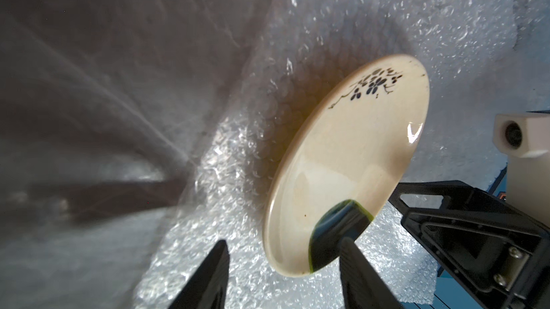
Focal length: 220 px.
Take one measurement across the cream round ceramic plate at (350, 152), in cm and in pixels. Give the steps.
Real size: about 13.5 cm
Opposite edges: (276, 270), (411, 57)
Size in the image = sqrt((411 - 276)^2 + (270 - 57)^2) = 252 px
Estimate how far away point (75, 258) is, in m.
0.081
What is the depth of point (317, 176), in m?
0.147
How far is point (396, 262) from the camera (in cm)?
31.2
